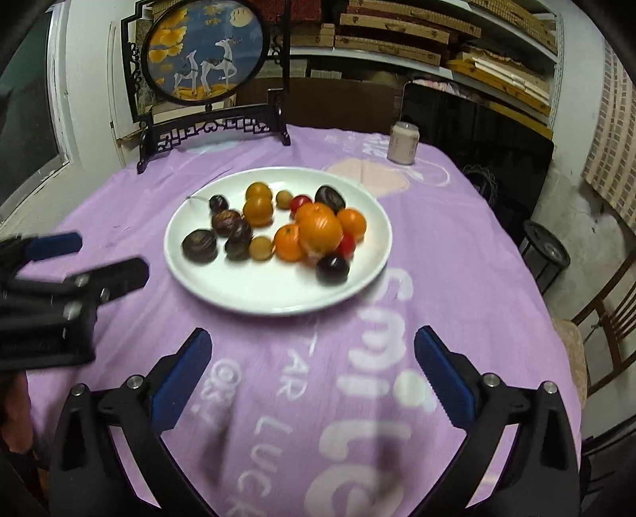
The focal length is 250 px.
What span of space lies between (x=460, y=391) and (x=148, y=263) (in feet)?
1.015

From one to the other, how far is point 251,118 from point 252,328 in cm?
54.4

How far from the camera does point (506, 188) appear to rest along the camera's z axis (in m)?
1.004

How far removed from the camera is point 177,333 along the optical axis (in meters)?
0.190

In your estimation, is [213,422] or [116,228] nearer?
[213,422]

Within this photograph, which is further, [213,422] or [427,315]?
[427,315]

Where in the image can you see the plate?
[278, 302]

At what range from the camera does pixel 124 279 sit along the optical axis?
0.301 ft

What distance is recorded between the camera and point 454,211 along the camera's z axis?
34.8 cm

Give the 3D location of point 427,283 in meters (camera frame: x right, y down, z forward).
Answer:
(0.120, 0.025, 0.243)

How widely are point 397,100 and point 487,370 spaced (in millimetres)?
1209

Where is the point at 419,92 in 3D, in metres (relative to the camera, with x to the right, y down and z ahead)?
(0.477, -0.766, 0.854)

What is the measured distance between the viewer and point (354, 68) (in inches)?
37.62

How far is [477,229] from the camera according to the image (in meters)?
0.315

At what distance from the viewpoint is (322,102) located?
3.392 feet

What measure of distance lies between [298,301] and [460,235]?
9.77 inches

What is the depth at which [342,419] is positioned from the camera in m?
0.149
